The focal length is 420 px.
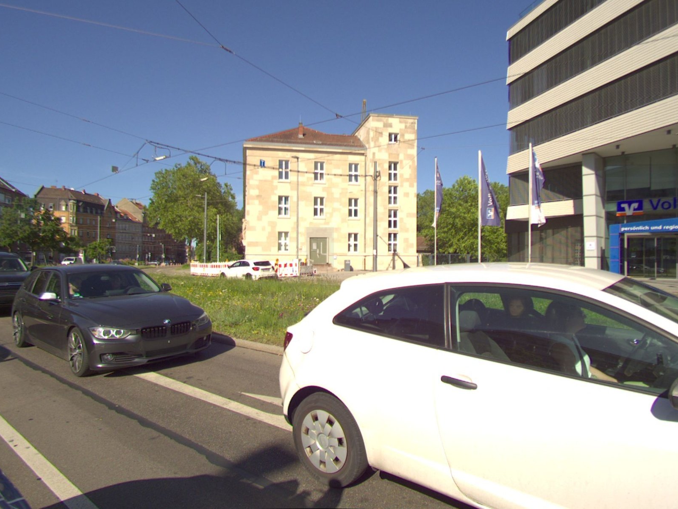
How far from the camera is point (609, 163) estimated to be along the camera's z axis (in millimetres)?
30607

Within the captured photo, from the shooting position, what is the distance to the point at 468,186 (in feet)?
223

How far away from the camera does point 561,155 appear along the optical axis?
30.3 m

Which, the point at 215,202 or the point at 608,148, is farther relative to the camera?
the point at 215,202

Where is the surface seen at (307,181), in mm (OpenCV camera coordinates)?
(-3208, -7173, 42516)

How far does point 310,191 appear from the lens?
42.5 metres

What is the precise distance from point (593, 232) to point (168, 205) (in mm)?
55792

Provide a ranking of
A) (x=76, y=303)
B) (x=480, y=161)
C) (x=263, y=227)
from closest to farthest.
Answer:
(x=76, y=303) → (x=480, y=161) → (x=263, y=227)

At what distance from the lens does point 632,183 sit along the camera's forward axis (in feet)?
97.2

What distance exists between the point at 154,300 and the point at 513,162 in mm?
34863

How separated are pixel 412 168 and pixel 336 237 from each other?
10370 mm

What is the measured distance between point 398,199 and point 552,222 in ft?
46.5

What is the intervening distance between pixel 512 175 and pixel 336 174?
1655cm

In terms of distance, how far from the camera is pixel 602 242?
30.2m

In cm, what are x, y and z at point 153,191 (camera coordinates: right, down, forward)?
(-2824, -923, 6258)

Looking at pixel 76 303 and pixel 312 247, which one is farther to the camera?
pixel 312 247

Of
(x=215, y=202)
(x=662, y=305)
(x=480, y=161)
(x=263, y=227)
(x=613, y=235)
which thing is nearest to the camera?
(x=662, y=305)

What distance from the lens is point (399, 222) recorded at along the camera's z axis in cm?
4309

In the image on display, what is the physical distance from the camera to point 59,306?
5.62m

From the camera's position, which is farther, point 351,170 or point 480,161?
point 351,170

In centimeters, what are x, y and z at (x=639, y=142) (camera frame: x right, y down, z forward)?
(1835, -665, 2692)

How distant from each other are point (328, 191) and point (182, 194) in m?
31.0

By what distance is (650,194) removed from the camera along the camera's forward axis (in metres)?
28.8
